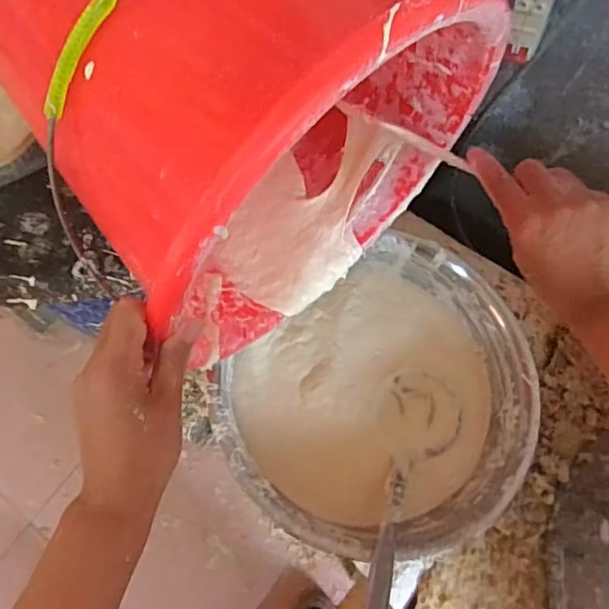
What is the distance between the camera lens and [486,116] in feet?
2.714

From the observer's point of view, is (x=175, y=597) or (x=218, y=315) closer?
(x=218, y=315)

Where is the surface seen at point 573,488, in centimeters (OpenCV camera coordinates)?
(32.6, 22.2, 71.9)

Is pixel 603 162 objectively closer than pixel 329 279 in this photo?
No

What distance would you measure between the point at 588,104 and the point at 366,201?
357mm

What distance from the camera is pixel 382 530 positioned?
62.3 cm

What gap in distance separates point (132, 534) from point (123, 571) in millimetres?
20

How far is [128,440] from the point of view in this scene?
33.3cm

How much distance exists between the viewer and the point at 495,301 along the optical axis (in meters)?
0.729

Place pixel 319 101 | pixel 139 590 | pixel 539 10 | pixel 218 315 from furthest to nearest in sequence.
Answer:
1. pixel 139 590
2. pixel 539 10
3. pixel 218 315
4. pixel 319 101

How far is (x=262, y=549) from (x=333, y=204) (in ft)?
3.027

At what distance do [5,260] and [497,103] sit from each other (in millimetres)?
694

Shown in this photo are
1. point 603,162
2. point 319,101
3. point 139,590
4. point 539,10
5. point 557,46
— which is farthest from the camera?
point 139,590

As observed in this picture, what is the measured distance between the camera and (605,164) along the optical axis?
0.785m

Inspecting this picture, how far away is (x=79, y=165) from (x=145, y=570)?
1.055 m

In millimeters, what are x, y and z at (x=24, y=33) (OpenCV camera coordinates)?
(-226, -219, 417)

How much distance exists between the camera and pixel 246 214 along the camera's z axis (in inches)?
23.51

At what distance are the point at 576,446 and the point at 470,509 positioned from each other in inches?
7.95

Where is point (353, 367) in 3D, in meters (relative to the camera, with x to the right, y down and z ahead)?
(0.064, 0.084, 0.758)

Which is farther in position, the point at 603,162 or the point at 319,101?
the point at 603,162

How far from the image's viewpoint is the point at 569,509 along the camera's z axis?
0.699 meters

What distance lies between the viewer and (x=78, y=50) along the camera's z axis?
33.8cm

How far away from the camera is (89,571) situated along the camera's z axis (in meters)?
0.312
